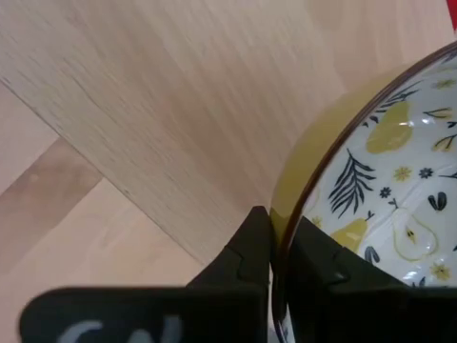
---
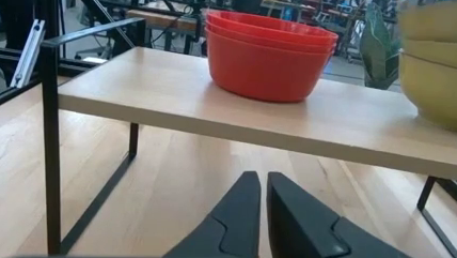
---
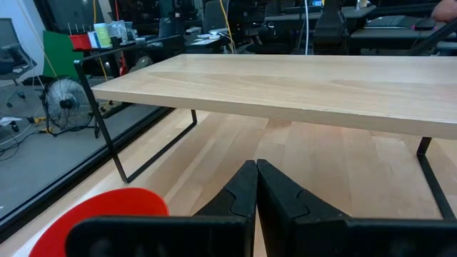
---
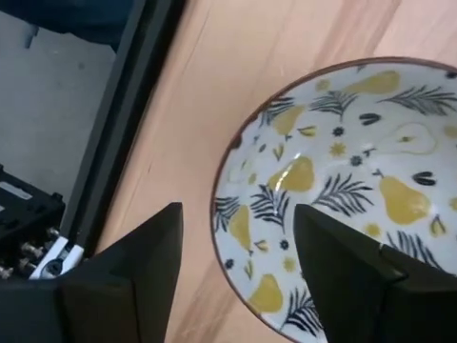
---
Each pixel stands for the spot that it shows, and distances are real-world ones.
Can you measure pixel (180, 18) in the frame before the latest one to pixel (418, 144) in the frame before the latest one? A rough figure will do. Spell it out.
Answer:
three hundred twenty-three centimetres
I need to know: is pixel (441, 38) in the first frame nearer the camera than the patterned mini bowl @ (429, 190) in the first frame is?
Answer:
no
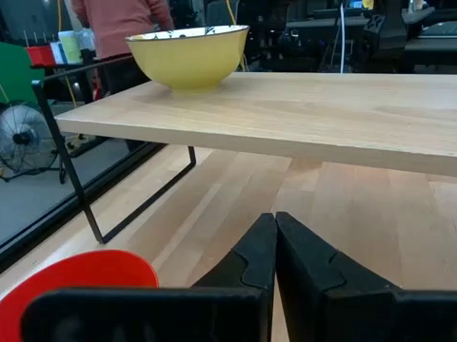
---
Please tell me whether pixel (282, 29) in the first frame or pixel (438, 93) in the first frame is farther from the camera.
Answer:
pixel (282, 29) in the first frame
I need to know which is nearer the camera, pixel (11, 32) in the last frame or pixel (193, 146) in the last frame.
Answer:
pixel (193, 146) in the last frame
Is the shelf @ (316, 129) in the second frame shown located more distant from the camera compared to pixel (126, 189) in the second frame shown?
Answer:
no
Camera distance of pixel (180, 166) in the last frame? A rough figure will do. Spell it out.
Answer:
fifty-one centimetres
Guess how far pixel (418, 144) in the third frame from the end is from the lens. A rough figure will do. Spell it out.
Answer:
thirty-eight centimetres
